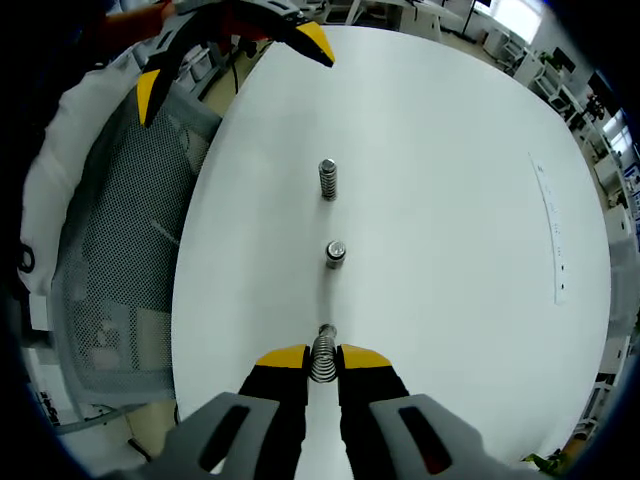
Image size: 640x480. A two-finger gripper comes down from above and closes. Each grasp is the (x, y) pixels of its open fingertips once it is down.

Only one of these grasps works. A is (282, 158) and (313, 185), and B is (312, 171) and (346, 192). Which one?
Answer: B

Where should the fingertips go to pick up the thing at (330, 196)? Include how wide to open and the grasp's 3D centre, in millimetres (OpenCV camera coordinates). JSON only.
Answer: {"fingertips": [[310, 183], [348, 181]], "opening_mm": 38, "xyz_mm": [5, -64, 201]}

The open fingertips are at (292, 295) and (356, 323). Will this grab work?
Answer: No

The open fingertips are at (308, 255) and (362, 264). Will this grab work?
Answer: Yes

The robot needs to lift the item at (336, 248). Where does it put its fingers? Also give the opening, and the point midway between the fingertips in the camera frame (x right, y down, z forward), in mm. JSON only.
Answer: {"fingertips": [[315, 257], [356, 259]], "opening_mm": 36, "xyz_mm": [11, 9, 185]}

